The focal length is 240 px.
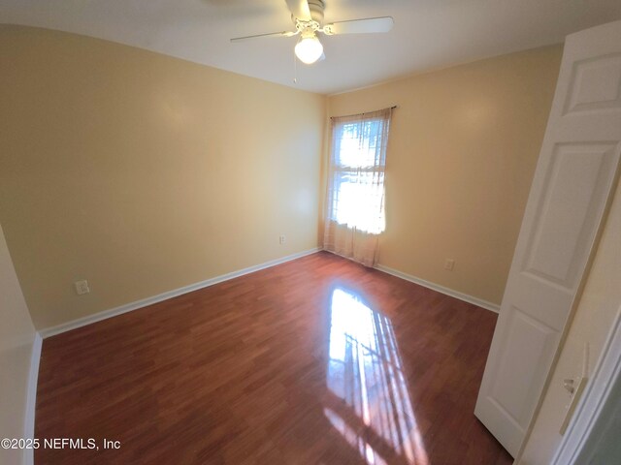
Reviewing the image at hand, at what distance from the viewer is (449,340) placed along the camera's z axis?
6.75 ft

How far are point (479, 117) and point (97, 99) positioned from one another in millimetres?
3446

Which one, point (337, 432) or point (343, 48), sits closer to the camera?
point (337, 432)

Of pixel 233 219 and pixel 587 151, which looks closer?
pixel 587 151

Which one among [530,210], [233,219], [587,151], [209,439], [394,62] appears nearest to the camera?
[587,151]

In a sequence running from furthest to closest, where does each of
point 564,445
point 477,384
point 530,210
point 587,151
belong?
1. point 477,384
2. point 530,210
3. point 587,151
4. point 564,445

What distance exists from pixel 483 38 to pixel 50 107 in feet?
11.1

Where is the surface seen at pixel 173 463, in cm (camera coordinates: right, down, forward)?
(-68, 114, 118)

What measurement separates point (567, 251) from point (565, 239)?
5cm

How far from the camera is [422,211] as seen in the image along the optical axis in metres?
2.91

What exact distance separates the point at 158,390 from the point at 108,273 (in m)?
1.32

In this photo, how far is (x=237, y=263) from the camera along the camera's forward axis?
10.4 feet

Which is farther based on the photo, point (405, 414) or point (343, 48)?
point (343, 48)

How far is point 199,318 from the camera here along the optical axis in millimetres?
2303

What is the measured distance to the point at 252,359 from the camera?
1.82 metres

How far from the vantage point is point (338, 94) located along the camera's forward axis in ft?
11.5

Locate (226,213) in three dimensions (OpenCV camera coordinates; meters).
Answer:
(-1.03, -0.23, 2.95)

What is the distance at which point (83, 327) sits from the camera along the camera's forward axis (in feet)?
7.02

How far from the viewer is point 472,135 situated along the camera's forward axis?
2434 millimetres

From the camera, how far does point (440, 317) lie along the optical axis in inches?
93.8

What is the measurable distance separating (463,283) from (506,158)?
53.3 inches

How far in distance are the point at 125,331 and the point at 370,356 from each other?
210cm

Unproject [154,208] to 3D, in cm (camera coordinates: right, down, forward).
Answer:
(-157, -24, 242)
